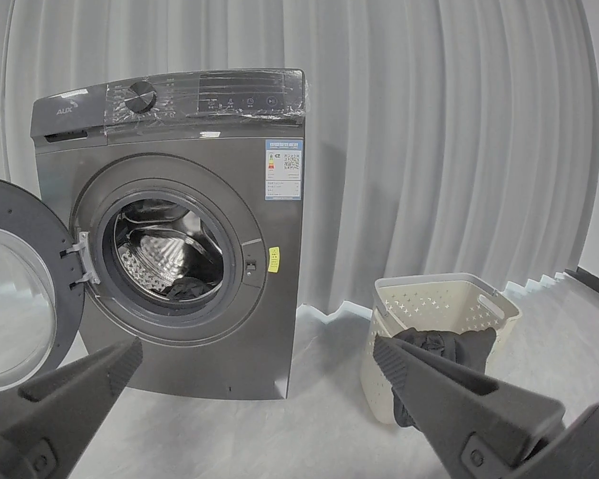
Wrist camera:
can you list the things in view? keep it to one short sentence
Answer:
there's a dark grey washing machine, a pale laundry basket, some dark cloth, a light curtain and two black gripper jaws.
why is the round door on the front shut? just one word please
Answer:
open
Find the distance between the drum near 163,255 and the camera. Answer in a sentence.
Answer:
The camera is 75.3 cm from the drum near 163,255.
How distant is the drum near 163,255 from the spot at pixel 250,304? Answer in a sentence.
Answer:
I'd say 42.3 cm.
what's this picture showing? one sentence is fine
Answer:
a gripper's black jaws reach toward a dark grey front-loading washing machine and a pale basket with dark cloth in it, with a light curtain behind them.
